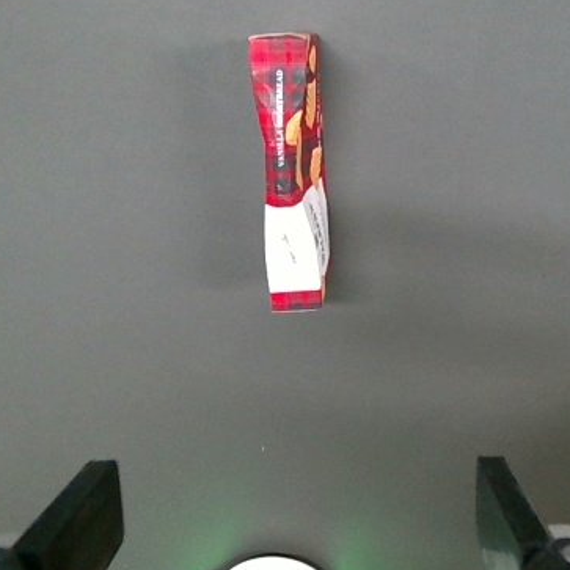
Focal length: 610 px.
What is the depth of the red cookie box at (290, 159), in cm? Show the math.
Physical size ≈ 21.5 cm
Edges: (282, 34), (300, 309)
Size in the image = √((300 - 282)² + (309 - 34)²) = 276 px
Depth = focal length × physical size / size in the image = 610 × 21.5 / 276 = 47.5 cm
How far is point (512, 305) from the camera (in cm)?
60.0
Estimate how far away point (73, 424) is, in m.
0.66
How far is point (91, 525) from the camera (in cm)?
13.1
